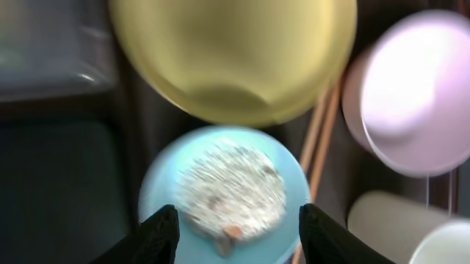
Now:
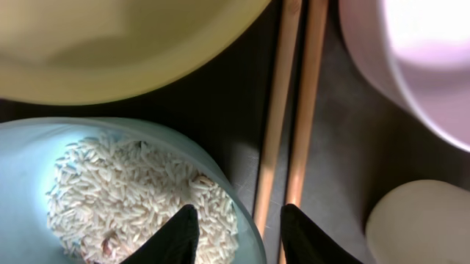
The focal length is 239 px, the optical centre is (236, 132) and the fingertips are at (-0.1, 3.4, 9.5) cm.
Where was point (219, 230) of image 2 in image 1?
[278, 202]
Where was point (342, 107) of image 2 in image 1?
[338, 145]
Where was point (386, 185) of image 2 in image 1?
[359, 191]
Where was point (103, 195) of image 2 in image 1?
[216, 176]
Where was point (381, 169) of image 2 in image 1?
[356, 181]
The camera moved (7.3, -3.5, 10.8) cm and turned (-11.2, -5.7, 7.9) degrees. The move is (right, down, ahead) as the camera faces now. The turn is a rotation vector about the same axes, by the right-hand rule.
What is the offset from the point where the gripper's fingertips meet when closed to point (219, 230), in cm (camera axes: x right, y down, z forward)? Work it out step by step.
In image 1: (278, 202)
Lens distortion: small
Corrected for the turn = (278, 202) rotated by (11.2, 5.7, -7.9) degrees = (307, 147)
Disparity in x = 307 - 219 = 88 px
Pixels from centre = 307 - 236 = 71 px
Depth = (focal length * move right - pixels from centre * move ahead) / disparity = (239 * 7.3 - 71 * 10.8) / 88 = (1744.7 - 766.8) / 88 = 977.9 / 88 = 11.1 cm
Right of the camera = (x - centre x) * depth / focal length = (219 - 236) * 11.1 / 239 = -0.8 cm
Down from the camera = (y - centre y) * depth / focal length = (230 - 132) * 11.1 / 239 = 4.6 cm
Offset = (right, down, depth) - fingertips = (-0.8, 4.6, 11.1) - (-0.1, 3.4, 9.5) = (-0.7, 1.2, 1.6) cm
Would the fingertips close on that exact spot? maybe
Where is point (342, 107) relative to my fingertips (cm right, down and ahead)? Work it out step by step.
In image 1: (338, 145)
Lens distortion: small
Corrected for the turn = (338, 145) rotated by (11.2, 5.7, -7.9) degrees = (367, 81)
Disparity in y = 81 - 107 = -26 px
Pixels from centre = 81 - 132 = -51 px
Depth = (focal length * move down - pixels from centre * move ahead) / disparity = (239 * (-3.5) - (-51) * 10.8) / (-26) = (-836.5 - (-550.8)) / (-26) = -285.7 / (-26) = 11.0 cm
Right of the camera = (x - centre x) * depth / focal length = (342 - 236) * 11.0 / 239 = 4.9 cm
Down from the camera = (y - centre y) * depth / focal length = (107 - 132) * 11.0 / 239 = -1.2 cm
Offset = (right, down, depth) - fingertips = (4.9, -1.2, 11.0) - (-0.1, 3.4, 9.5) = (5.0, -4.6, 1.5) cm
Would the fingertips close on that exact spot? no
